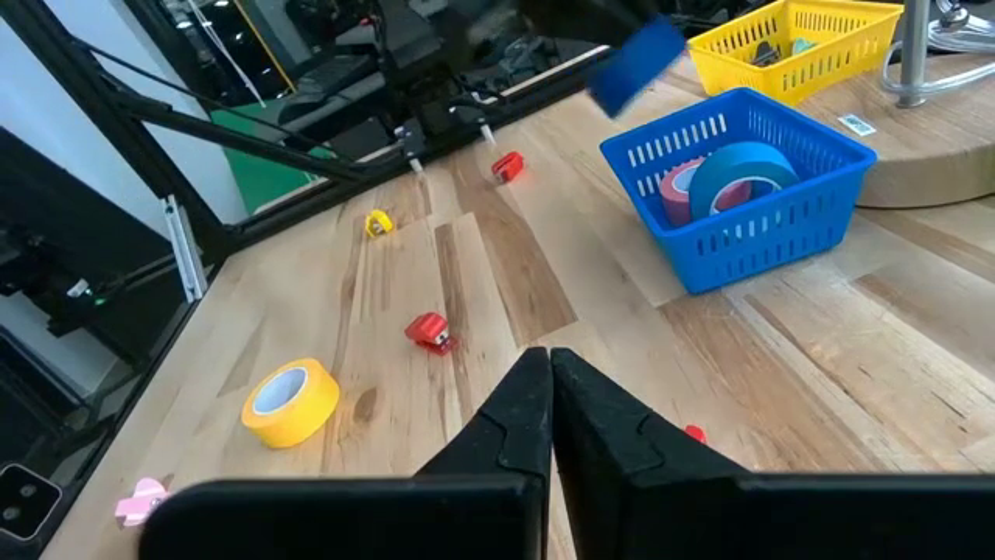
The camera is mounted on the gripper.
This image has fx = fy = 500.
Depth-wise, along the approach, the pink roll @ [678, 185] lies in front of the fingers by 0.245 m.
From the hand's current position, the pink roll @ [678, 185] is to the right.
